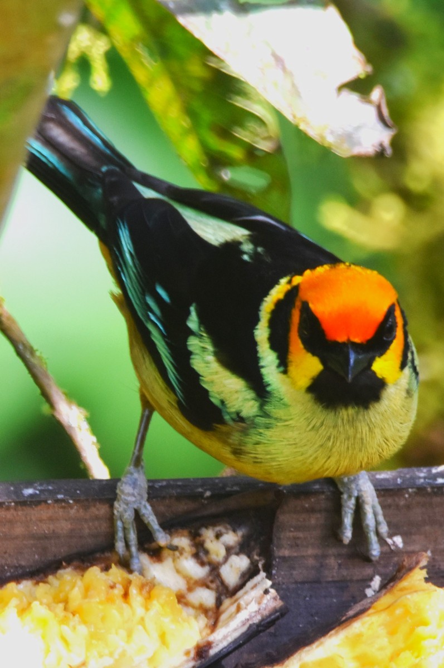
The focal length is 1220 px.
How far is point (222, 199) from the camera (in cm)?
29.1
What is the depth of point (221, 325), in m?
0.257
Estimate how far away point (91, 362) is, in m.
0.338
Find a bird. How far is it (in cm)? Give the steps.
Pixel: (237, 329)
Edge pixels: (43, 112), (387, 540)
Apparent size = √((387 - 43)² + (540 - 112)²) = 549 px
True size ≈ 11.5 cm
Distance = focal length × true size / apparent size = 1220 × 11.5 / 549 = 25.6 cm
